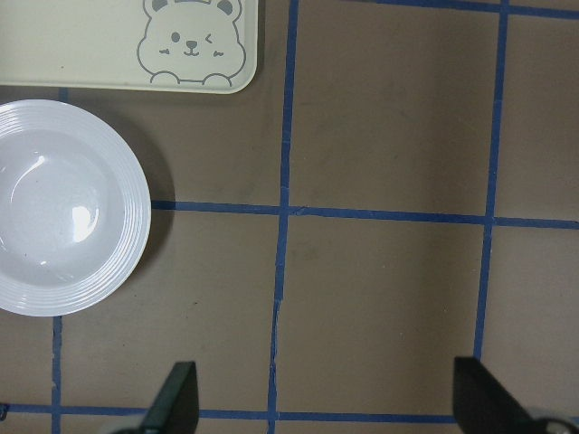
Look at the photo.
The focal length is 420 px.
1. How far into the scene is the point at x=193, y=372, counting from the camera (cm)? Answer in JSON.
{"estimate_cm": 14.1}
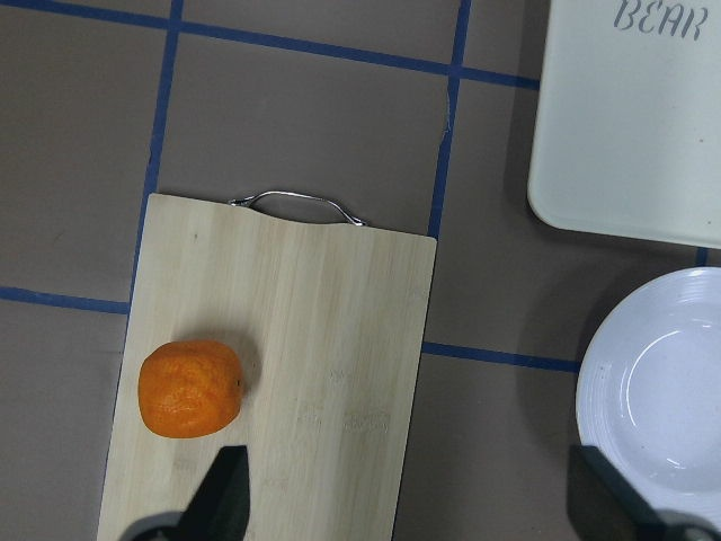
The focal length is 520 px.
2. How far into the scene is the point at x=71, y=327, counting from the camera (cm)? Answer in JSON.
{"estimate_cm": 44.0}
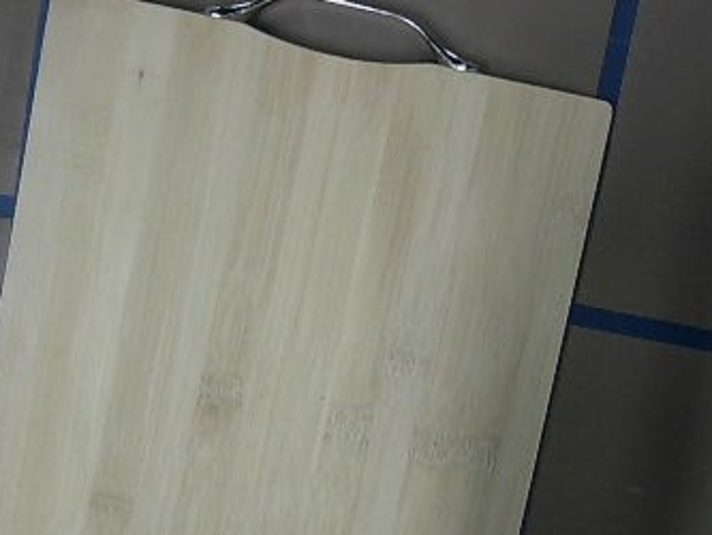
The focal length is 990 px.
3. How far into the scene is the point at x=84, y=60, counting from the camera (cm)? Answer in JSON.
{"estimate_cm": 44.1}
